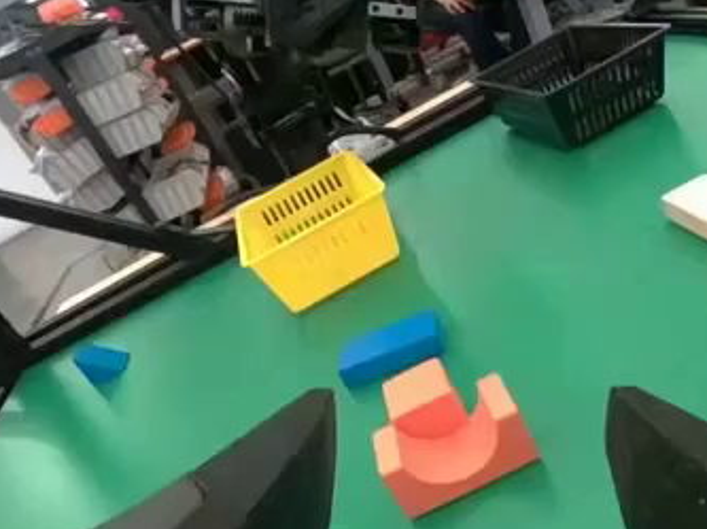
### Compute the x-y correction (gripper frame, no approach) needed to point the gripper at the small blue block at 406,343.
left 0.9 cm, down 10.3 cm

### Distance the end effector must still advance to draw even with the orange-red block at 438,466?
14.8 cm

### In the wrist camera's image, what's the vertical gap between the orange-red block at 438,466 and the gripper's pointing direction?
down 11.2 cm

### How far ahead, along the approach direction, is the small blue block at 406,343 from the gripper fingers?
25.2 cm

